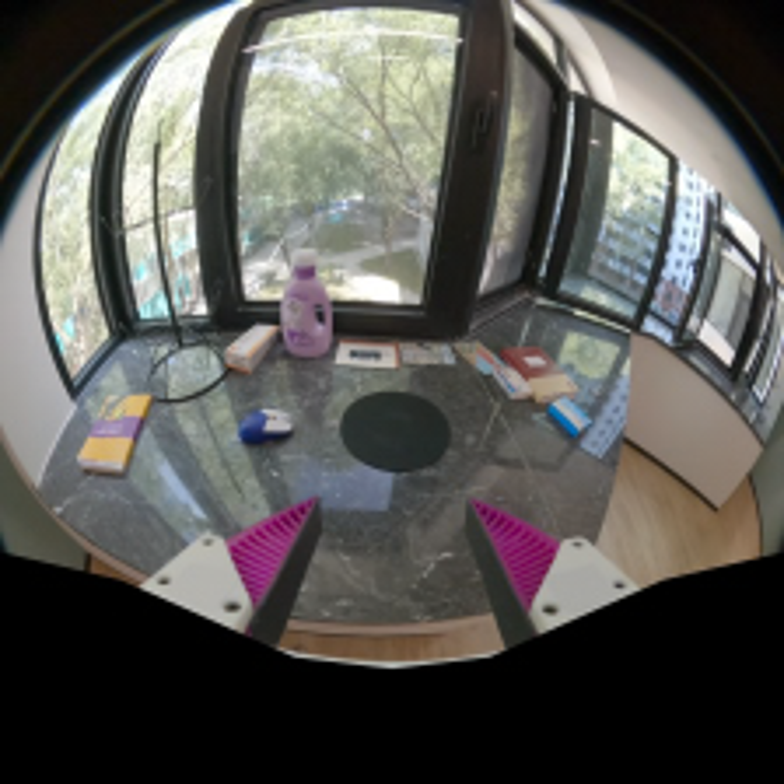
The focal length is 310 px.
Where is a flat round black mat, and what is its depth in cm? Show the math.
Position in the image: (397, 428)
Edge pixels: (341, 432), (449, 432)
Apparent size = 449 - 341 = 108 px
True size ~ 21.8 cm
Depth = focal length * true size / apparent size = 310 * 21.8 / 108 = 62.6 cm
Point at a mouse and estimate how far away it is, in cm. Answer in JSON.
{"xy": [267, 428], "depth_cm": 53.2}
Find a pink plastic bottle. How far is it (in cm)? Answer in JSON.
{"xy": [306, 309], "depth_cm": 68.3}
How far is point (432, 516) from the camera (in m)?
0.465
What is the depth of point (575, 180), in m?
0.896
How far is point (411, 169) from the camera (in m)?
0.617
